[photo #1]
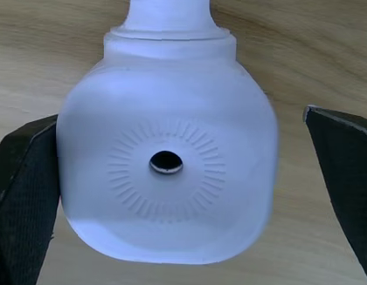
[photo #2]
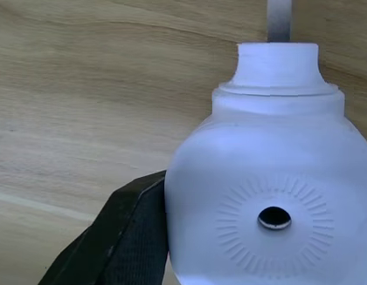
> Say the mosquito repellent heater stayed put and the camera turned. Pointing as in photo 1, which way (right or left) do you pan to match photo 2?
Left.
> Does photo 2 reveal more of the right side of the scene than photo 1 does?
No.
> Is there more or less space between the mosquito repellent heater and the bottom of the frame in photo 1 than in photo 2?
More.
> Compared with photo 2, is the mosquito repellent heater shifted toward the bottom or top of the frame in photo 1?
Top.
